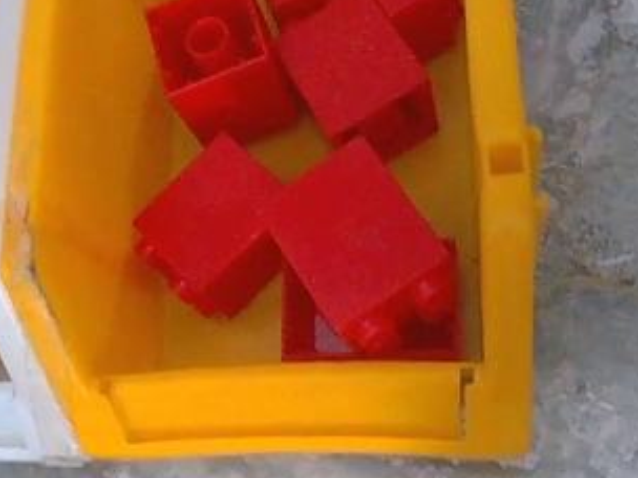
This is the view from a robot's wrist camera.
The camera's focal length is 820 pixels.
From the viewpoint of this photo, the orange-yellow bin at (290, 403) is 8.0 inches away.
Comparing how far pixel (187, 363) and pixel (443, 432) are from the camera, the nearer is pixel (443, 432).
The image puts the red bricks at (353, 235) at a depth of 7.7 inches.
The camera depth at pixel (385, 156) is 10.1 inches.
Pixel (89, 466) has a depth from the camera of 10.0 inches.
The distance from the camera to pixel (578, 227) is 9.6 inches.
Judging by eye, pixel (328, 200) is 7.9 inches from the camera.
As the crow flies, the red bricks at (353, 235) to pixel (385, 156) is 2.6 inches.
